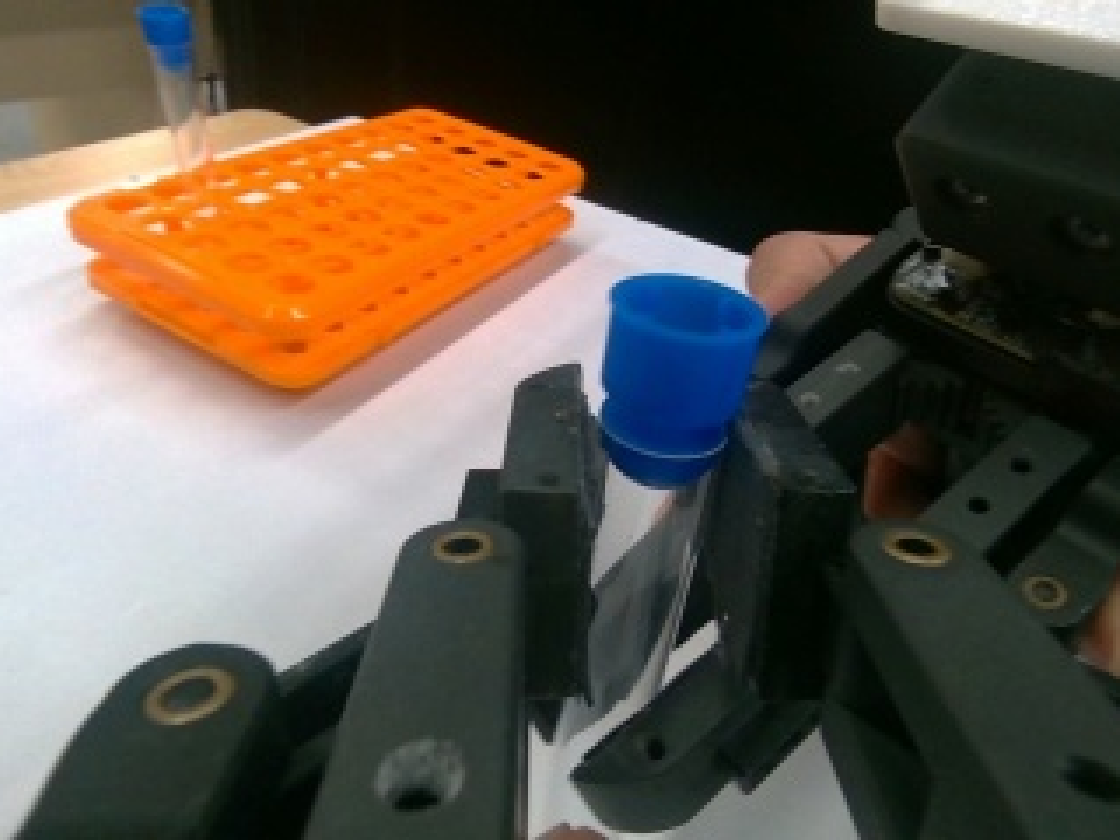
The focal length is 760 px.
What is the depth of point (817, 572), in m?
0.08
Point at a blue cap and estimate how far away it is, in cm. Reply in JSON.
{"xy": [680, 372], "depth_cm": 8.2}
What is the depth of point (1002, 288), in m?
0.14
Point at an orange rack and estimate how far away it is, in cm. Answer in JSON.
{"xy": [288, 253], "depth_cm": 31.1}
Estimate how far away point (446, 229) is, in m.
0.35
